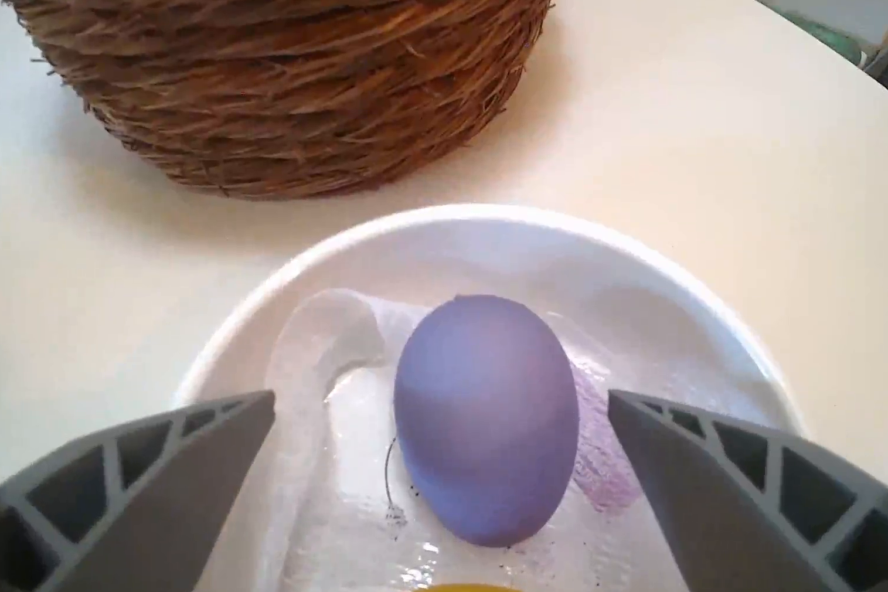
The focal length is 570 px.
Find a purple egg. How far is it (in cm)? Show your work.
Location: (485, 393)
Edges: (485, 295), (485, 545)
Size in pixels = 545 - 295 = 250 px
Real size ≈ 5.3 cm
Depth = focal length * real size / size in pixels = 570 * 5.3 / 250 = 12.1 cm
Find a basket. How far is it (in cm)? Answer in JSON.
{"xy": [288, 10], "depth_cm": 14.0}
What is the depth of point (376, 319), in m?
0.150
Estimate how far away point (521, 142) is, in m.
0.241
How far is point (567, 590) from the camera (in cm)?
12.8
